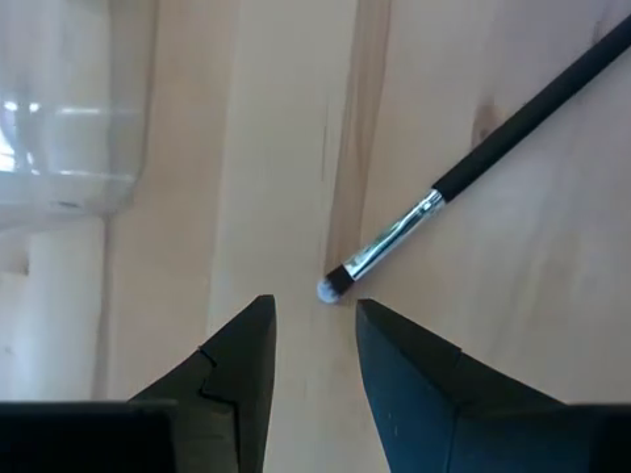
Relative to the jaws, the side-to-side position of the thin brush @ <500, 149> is 62 mm to the right.
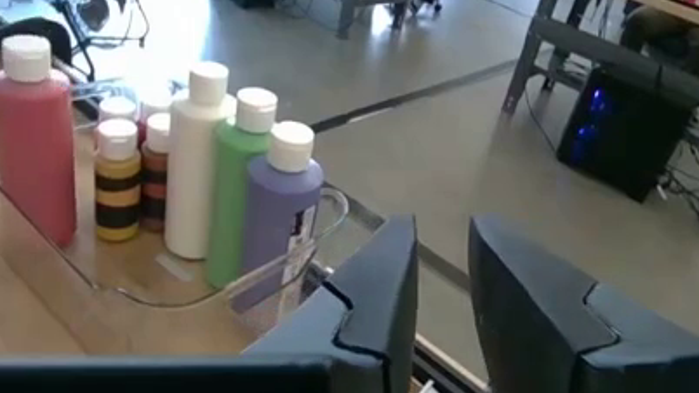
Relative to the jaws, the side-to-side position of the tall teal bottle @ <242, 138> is 119 mm to the left.
